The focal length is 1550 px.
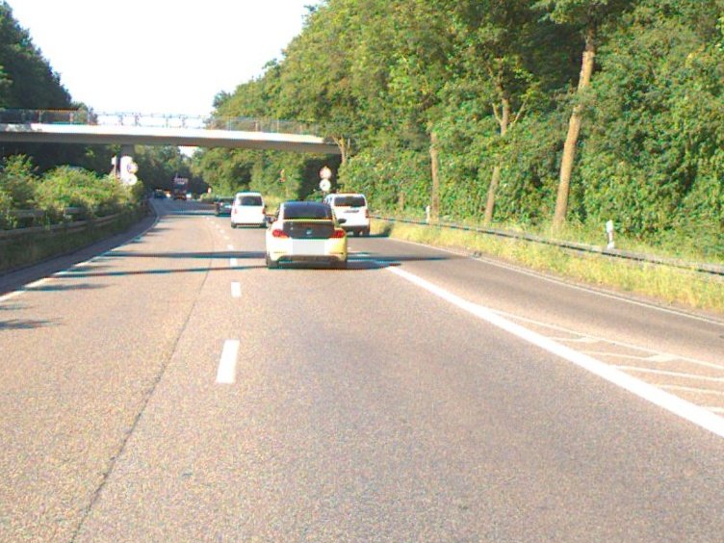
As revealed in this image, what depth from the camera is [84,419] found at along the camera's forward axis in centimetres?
1082

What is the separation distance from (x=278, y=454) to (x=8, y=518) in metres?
2.16

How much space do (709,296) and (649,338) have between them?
6901 mm

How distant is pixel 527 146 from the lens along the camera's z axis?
5380cm

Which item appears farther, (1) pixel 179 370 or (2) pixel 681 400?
(1) pixel 179 370

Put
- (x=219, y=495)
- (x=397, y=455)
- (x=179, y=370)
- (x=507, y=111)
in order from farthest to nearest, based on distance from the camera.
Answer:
1. (x=507, y=111)
2. (x=179, y=370)
3. (x=397, y=455)
4. (x=219, y=495)

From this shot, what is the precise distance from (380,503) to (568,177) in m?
40.5

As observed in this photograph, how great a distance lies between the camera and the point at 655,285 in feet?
92.6

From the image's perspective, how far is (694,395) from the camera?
41.9 feet

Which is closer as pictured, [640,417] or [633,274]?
[640,417]

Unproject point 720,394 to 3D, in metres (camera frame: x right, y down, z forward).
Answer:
(2.96, 0.96, 12.87)

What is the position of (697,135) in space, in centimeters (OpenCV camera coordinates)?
(683, -264, 3163)

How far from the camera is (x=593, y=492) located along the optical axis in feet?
27.3

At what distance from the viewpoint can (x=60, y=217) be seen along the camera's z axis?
43487mm

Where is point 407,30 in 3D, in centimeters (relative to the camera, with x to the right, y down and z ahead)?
(193, -960, 6455)

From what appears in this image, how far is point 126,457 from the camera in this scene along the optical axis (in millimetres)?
9249

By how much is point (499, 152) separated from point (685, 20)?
1966 centimetres

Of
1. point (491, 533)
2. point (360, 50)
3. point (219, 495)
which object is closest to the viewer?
point (491, 533)

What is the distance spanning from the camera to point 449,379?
13.5 metres

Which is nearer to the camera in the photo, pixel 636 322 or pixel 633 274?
pixel 636 322

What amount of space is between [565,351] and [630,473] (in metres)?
7.35

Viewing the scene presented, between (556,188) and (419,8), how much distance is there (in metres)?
13.9

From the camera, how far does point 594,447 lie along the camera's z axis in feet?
32.1
